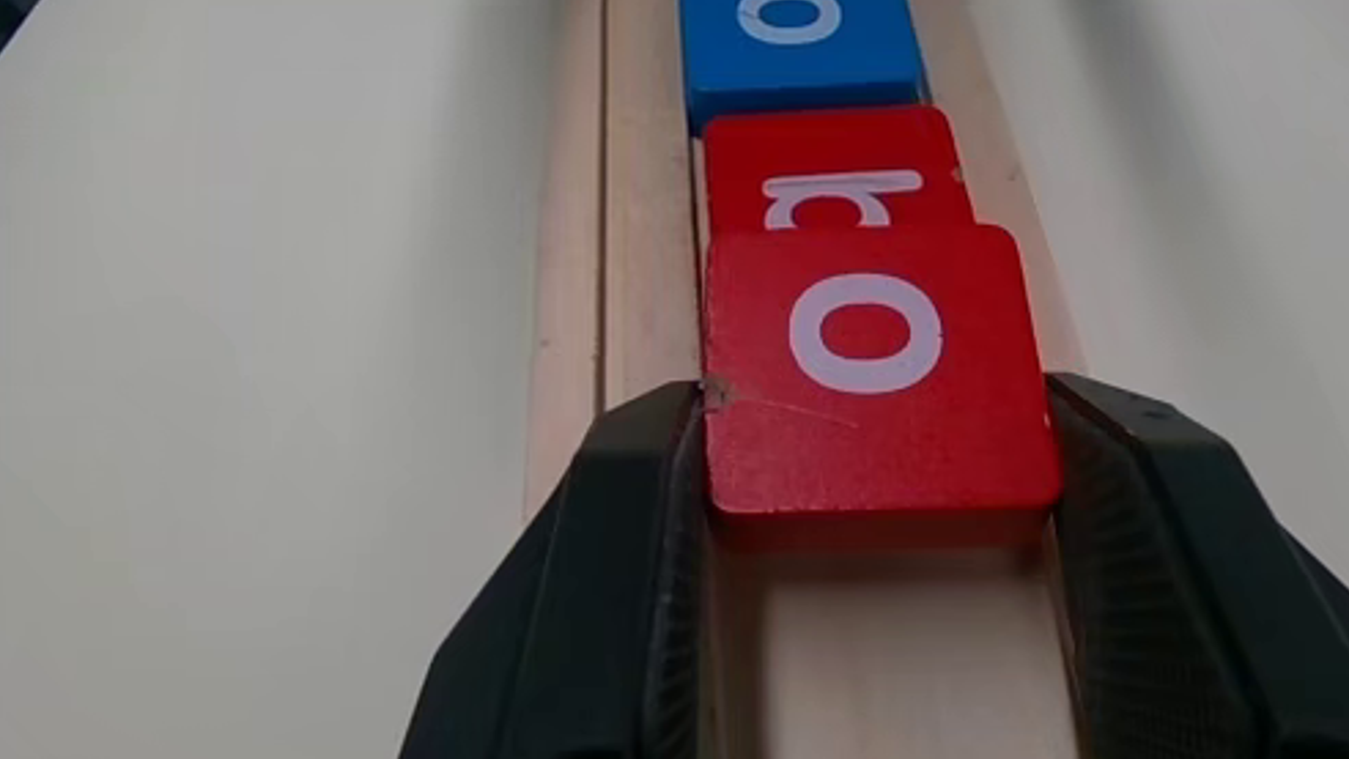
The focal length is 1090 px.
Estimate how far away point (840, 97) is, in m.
0.130
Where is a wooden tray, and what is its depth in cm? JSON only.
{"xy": [884, 697], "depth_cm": 9.6}
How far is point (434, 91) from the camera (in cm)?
16.3
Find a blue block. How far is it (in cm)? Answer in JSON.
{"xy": [788, 26], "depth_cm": 13.4}
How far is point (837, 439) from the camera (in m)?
0.091
